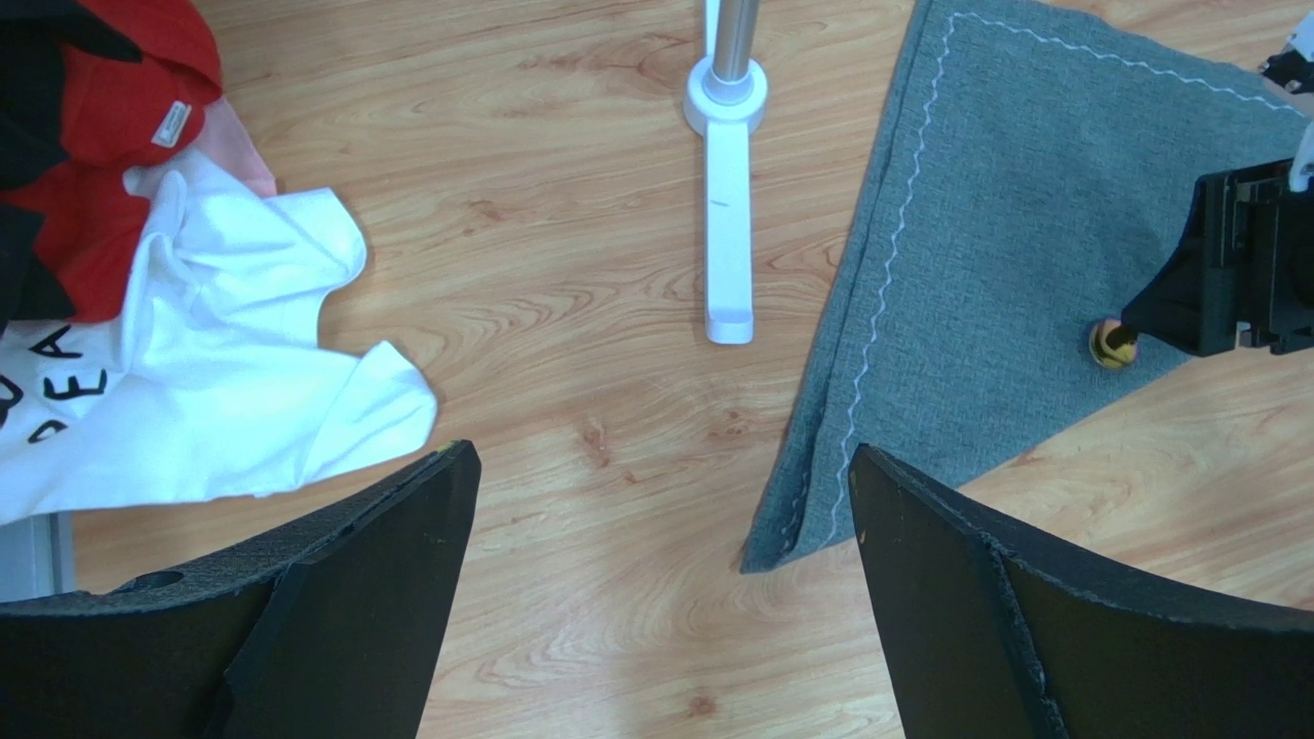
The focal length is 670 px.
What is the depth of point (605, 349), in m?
0.44
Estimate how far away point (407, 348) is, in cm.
43.9
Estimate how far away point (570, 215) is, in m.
0.47
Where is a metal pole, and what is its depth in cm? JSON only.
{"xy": [732, 42], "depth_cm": 41.1}
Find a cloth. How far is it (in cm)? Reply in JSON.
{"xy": [1060, 124], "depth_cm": 49.5}
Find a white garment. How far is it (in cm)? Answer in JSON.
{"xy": [198, 396], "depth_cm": 40.1}
